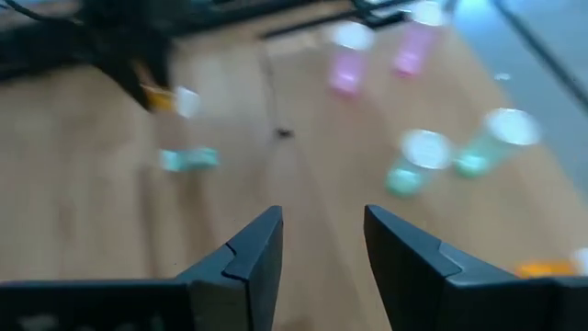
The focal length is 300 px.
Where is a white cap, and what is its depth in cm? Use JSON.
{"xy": [425, 143], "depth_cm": 18.3}
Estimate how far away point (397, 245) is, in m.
0.079
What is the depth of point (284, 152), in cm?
41.0
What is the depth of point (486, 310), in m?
0.048
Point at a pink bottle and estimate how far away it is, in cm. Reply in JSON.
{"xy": [427, 15], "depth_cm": 23.0}
